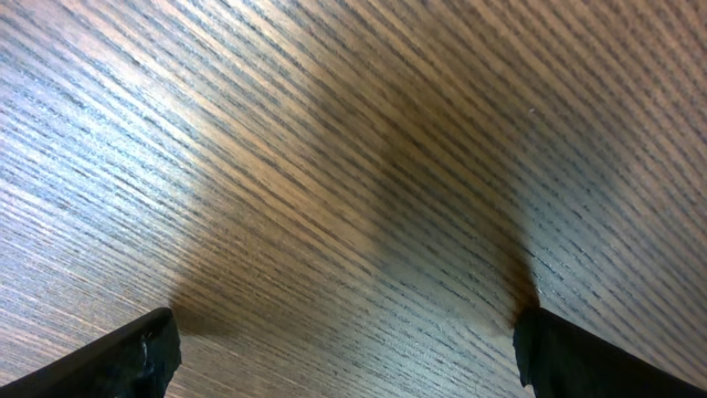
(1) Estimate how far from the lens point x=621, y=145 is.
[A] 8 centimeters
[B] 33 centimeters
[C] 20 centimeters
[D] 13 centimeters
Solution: A
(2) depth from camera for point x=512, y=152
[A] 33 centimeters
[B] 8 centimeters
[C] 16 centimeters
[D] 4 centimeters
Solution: B
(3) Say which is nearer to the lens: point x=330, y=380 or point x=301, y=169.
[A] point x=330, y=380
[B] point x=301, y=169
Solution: B
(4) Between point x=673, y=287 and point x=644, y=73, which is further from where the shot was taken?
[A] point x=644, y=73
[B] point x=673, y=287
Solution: B
